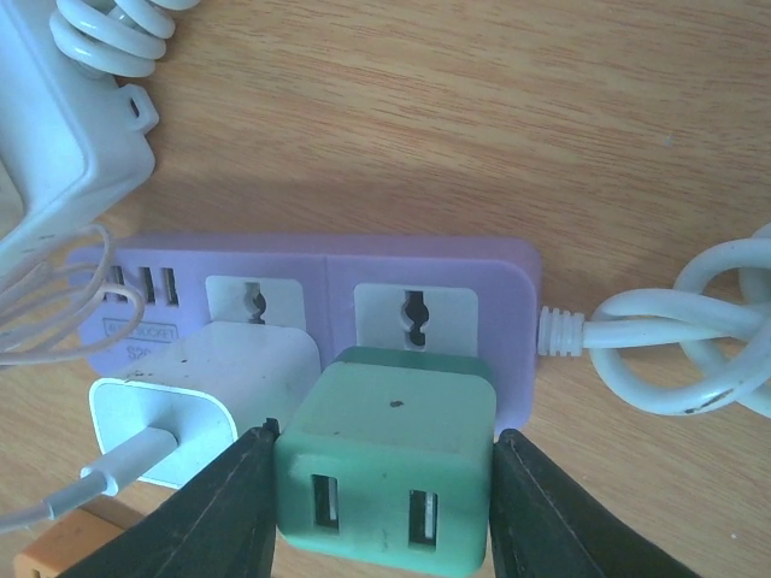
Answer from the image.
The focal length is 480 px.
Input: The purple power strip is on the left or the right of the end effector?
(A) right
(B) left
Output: (A)
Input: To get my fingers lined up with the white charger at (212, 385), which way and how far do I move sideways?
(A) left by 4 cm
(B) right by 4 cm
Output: (A)
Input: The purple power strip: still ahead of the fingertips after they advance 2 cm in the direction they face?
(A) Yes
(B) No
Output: (A)
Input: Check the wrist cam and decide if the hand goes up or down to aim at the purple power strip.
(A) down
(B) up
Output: (B)
